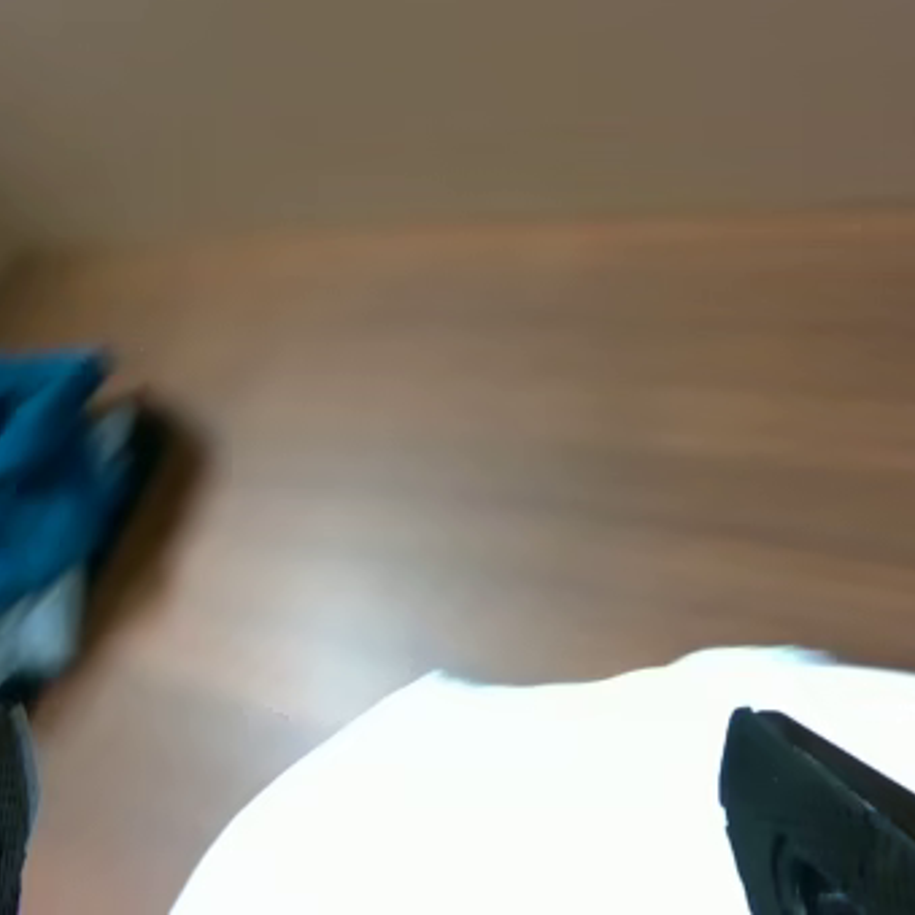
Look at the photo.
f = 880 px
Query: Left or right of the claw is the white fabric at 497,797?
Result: right
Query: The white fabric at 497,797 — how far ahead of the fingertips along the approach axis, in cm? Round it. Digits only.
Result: 24
